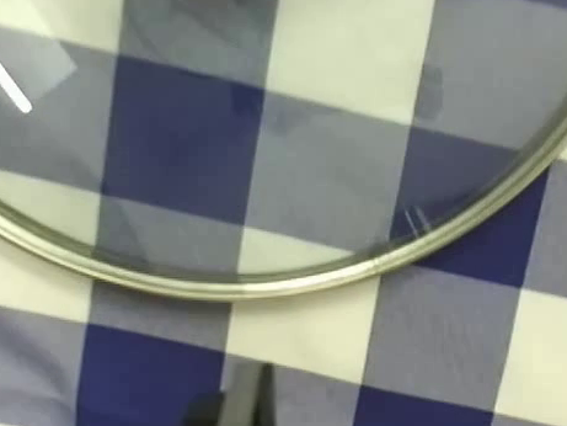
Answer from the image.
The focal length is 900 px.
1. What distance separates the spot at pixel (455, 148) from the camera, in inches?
around 10.6in
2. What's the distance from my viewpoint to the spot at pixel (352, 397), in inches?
around 11.2in
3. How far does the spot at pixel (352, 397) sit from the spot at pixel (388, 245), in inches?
around 2.0in
